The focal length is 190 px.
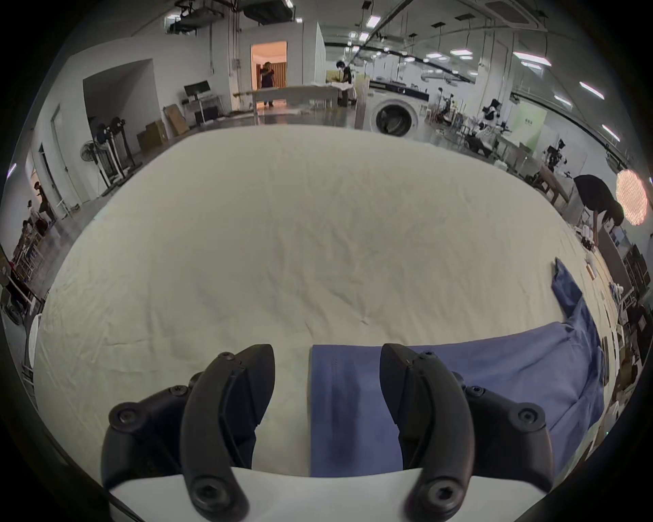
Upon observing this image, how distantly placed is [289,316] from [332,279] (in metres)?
0.058

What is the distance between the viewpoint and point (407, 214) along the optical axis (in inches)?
10.83

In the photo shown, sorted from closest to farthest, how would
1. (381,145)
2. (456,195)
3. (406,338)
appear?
(406,338) < (456,195) < (381,145)

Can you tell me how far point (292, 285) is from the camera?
0.187m

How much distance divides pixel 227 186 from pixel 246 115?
557.6 cm

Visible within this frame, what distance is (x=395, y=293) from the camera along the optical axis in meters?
0.188

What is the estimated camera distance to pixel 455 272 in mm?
210

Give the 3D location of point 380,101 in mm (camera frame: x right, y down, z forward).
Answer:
(467, -1397, 1257)

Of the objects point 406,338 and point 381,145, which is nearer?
point 406,338

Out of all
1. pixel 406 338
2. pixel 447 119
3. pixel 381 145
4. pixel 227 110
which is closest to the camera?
pixel 406 338

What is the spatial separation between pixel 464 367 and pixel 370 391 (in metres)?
0.096

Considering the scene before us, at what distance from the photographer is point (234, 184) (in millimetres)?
307

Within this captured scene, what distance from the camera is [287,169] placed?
34.7 centimetres

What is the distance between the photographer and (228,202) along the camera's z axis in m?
0.271

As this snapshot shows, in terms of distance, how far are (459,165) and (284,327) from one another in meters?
0.708

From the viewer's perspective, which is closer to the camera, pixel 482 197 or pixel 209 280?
pixel 209 280

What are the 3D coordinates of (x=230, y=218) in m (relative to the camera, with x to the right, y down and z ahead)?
(-0.138, -0.062, 0.247)

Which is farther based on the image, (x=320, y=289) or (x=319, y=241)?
(x=319, y=241)

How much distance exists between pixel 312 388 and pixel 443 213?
0.319m

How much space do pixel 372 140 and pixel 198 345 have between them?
66.1 cm

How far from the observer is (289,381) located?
0.435 feet

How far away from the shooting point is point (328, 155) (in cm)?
40.4

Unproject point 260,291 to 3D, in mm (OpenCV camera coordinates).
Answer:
(-66, 30, 181)
